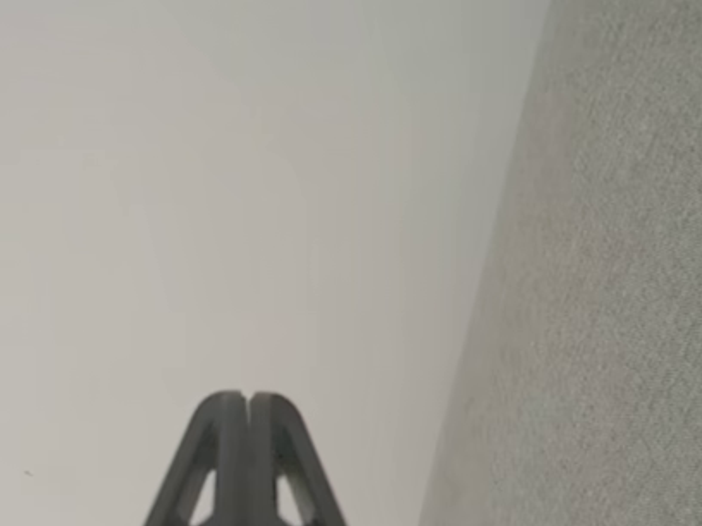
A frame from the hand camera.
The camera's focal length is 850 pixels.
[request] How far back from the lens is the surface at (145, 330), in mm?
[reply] Approximately 580 millimeters.
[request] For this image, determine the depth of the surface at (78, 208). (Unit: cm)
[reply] Roughly 53.3 centimeters from the viewpoint.
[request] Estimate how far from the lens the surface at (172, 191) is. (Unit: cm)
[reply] Maybe 53.8 centimeters.
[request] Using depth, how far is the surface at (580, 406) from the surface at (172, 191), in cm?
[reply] Roughly 32.5 centimeters.
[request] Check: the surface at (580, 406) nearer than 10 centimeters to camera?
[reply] No
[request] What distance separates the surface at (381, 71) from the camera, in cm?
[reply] The surface at (381, 71) sits about 52.7 centimeters away.
